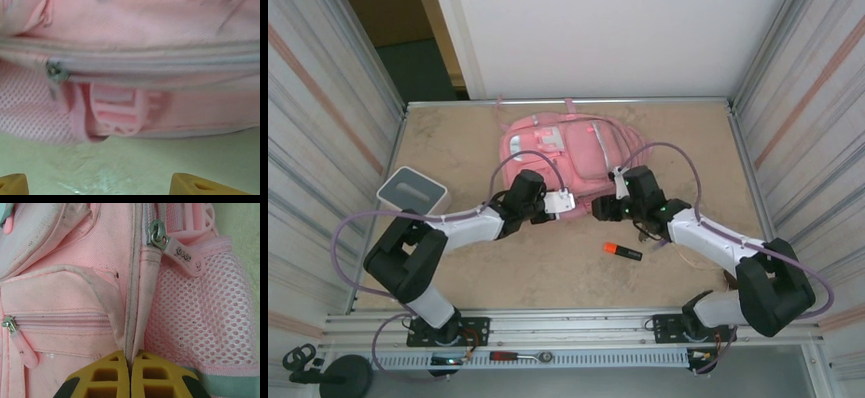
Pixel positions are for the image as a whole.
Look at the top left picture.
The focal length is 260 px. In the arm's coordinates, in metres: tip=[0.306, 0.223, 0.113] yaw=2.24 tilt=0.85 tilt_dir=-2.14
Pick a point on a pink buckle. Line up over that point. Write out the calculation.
Pink buckle: at (115, 112)
Going straight down, the gripper lands at: (149, 182)
Offset right in the image ~ -0.007 m
Offset up in the image ~ 0.038 m
Image right, in the arm's axes = (cos(yaw), sin(yaw)) = (cos(2.24), sin(2.24)) = (-0.620, 0.784)
Image up, in the arm's axes = (-sin(yaw), cos(yaw)) = (-0.784, -0.620)
Move = offset right * image right + offset up * image up = -0.007 * (-0.620, 0.784) + 0.038 * (-0.784, -0.620) = (-0.025, -0.029) m
New position = tip + move = (0.306, 0.223) + (-0.025, -0.029) = (0.281, 0.194) m
Distance to move = sqrt((-0.025)**2 + (-0.029)**2) = 0.038 m
Lined up before the move (within 0.02 m)? 0.038 >= 0.02, so no
